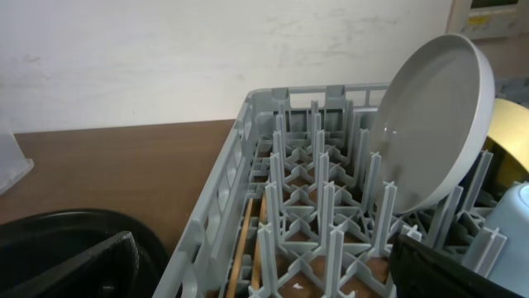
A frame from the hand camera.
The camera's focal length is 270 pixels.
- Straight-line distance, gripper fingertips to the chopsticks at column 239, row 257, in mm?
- about 197 mm
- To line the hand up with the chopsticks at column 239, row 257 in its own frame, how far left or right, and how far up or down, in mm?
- 24 mm left / 144 mm down
